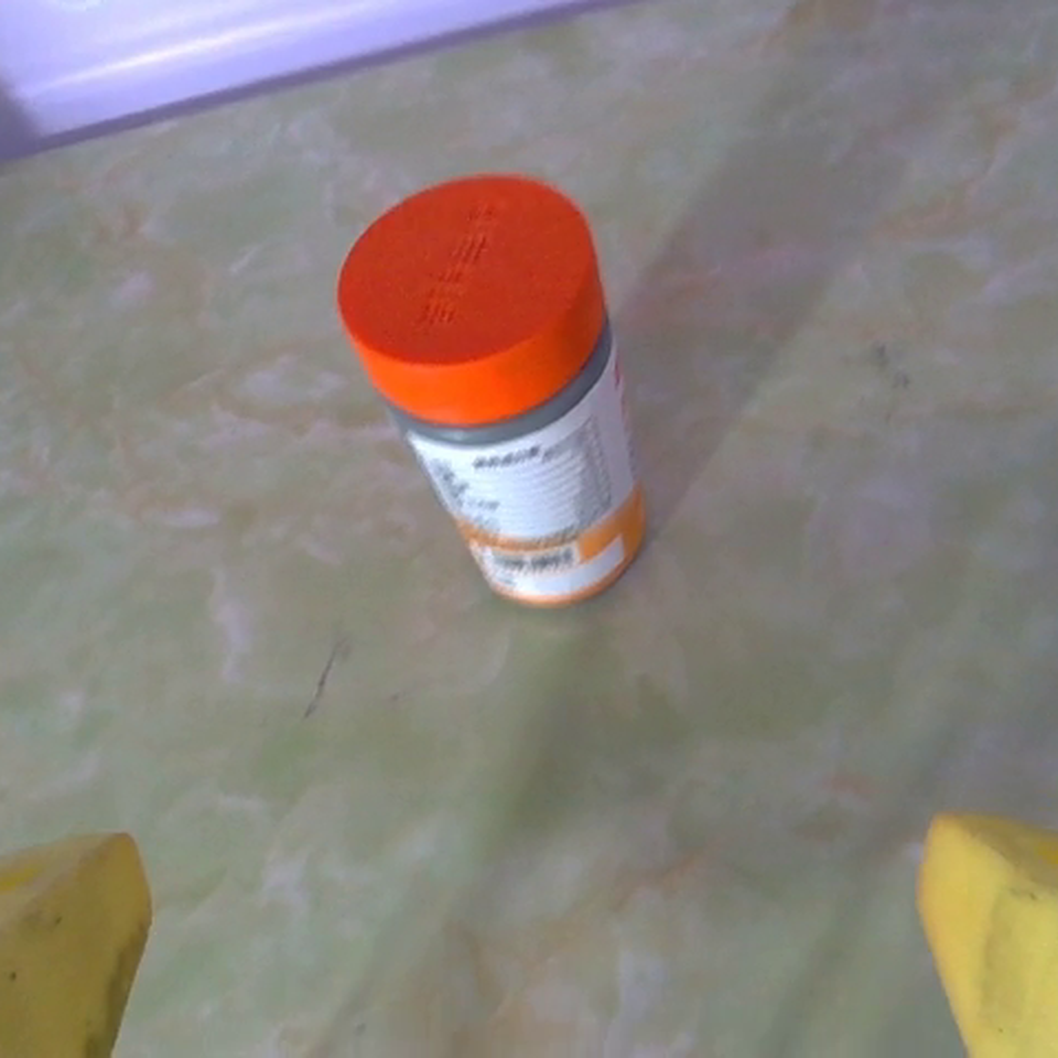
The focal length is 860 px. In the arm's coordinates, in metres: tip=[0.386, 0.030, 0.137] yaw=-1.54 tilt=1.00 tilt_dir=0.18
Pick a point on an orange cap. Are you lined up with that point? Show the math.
Orange cap: pixel (499, 397)
Where the gripper would land if lowered straight down: (653, 966)
Error right in the image: about -0.009 m
Error up in the image: about 0.088 m
Image right, in the arm's axes = (cos(yaw), sin(yaw)) = (cos(-1.54), sin(-1.54)) = (0.031, -1.000)
Image up, in the arm's axes = (-sin(yaw), cos(yaw)) = (1.000, 0.031)
Move = error right * image right + error up * image up = -0.009 * (0.031, -1.000) + 0.088 * (1.000, 0.031) = (0.088, 0.012) m
New position = tip + move = (0.386, 0.030) + (0.088, 0.012) = (0.474, 0.042) m
Distance to move = sqrt(0.088^2 + 0.012^2) = 0.089 m
Lined up (within 0.02 m)? 0.089 >= 0.02, so no
